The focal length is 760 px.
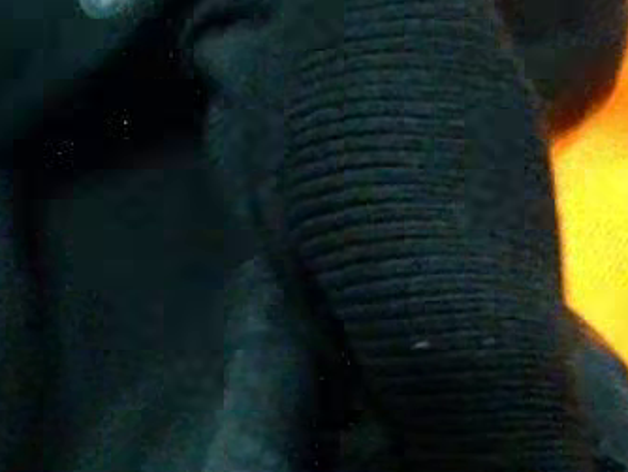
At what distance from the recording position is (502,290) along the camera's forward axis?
0.060 m

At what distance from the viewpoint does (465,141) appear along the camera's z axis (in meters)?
0.064

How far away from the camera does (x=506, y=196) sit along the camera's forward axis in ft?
0.208

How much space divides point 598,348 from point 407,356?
2.4 centimetres

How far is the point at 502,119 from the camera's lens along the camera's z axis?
6.7cm

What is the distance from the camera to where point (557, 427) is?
60mm

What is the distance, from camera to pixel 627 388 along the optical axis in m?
0.069

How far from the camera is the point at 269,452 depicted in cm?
6.2

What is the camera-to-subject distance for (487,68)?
68 mm

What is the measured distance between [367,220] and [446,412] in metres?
0.016

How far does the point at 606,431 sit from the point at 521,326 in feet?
0.047

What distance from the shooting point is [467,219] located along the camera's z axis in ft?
0.200

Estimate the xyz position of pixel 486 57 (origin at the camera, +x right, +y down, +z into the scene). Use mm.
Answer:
(16, -16, 69)

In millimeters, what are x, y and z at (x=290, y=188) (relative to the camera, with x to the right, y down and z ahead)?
(-2, -4, 63)

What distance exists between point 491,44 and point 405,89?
0.011 metres

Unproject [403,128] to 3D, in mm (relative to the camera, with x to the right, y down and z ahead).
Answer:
(8, -9, 63)
